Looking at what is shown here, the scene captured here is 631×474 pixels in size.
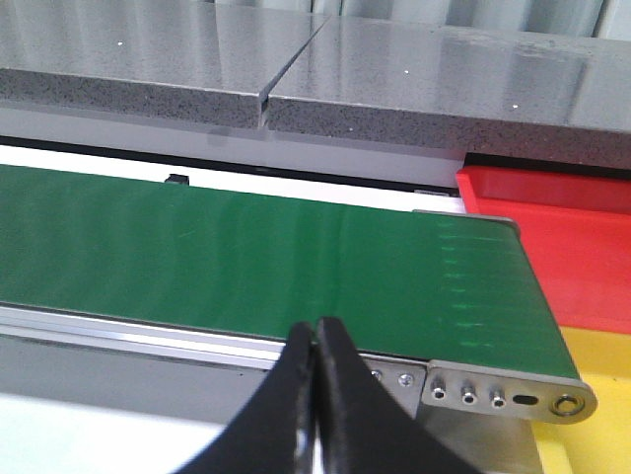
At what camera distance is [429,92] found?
55.5 cm

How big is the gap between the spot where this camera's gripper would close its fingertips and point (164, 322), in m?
0.160

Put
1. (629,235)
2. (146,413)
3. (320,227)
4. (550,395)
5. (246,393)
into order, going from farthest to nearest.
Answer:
1. (629,235)
2. (320,227)
3. (146,413)
4. (246,393)
5. (550,395)

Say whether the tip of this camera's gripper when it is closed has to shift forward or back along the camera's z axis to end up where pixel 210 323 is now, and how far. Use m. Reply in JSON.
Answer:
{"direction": "forward", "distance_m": 0.138}

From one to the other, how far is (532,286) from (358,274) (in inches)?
4.21

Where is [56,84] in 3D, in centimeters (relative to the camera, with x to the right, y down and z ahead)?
(-27.7, -15.2, 53.0)

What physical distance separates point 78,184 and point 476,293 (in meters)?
0.295

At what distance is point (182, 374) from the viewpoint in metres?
0.265

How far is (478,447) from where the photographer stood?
0.885ft

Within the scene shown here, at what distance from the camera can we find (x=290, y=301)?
0.893 feet

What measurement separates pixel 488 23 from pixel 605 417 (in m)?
0.995

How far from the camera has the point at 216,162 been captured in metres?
0.574

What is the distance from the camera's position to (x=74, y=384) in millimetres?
282

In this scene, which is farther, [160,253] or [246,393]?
[160,253]

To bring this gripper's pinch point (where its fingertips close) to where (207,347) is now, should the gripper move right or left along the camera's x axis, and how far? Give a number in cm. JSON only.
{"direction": "left", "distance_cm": 5.7}

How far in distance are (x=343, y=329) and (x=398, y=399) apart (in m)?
0.165

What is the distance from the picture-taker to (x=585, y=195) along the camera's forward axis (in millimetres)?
518

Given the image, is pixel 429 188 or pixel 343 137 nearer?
pixel 343 137

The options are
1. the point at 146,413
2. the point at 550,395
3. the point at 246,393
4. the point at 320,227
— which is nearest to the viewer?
the point at 550,395

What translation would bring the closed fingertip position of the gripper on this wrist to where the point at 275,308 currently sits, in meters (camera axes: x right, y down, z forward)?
(-0.023, 0.014, 0.150)

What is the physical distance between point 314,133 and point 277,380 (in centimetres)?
45.4

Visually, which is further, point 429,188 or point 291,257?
point 429,188

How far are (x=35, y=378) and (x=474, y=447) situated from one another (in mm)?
252

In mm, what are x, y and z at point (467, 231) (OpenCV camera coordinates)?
(111, 4, 348)

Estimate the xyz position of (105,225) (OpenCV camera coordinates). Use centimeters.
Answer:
(-13.8, 0.0, 32.5)

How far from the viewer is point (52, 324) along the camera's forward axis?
25.8 cm

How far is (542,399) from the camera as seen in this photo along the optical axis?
23.6cm
